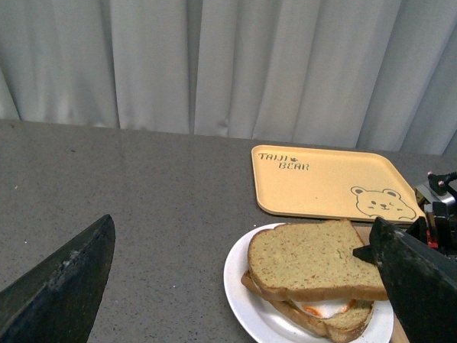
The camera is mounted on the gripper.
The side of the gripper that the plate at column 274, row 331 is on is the right.
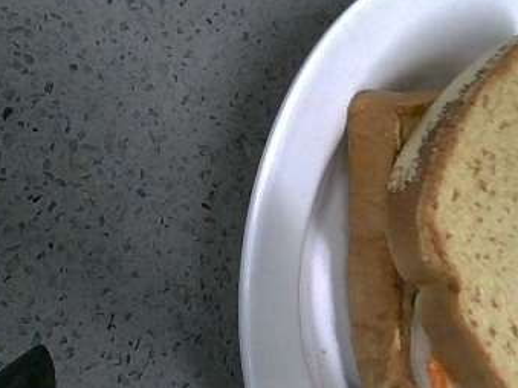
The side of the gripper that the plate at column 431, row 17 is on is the right.
